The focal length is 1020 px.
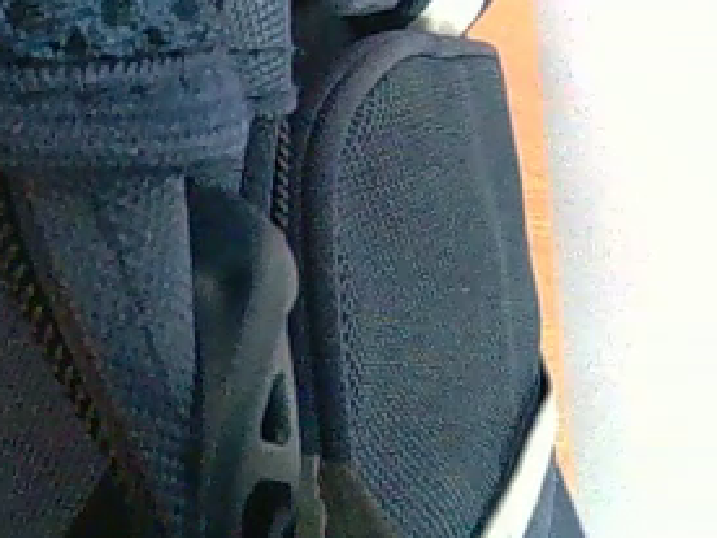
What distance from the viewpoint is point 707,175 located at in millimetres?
777

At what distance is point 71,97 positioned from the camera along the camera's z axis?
72 millimetres

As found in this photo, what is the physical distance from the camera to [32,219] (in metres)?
0.07

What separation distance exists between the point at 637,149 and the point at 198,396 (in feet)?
2.48

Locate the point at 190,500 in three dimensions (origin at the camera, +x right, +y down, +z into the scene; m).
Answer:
(-0.013, 0.018, 0.080)

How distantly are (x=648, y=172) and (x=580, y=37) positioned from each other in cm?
11.8

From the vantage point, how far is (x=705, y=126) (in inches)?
30.63

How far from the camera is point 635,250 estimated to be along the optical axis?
79.7 centimetres

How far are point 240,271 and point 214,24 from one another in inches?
0.84

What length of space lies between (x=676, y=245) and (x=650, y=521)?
0.660 ft

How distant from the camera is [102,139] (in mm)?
73

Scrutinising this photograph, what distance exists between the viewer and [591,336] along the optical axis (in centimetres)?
80.9

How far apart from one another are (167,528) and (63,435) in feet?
0.10

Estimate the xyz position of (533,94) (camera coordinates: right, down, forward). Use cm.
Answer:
(13.3, -13.5, 79.6)

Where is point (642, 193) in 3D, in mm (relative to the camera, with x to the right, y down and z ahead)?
(211, -58, 795)

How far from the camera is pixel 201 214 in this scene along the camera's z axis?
0.09 metres

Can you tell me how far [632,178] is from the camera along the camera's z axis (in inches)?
31.42
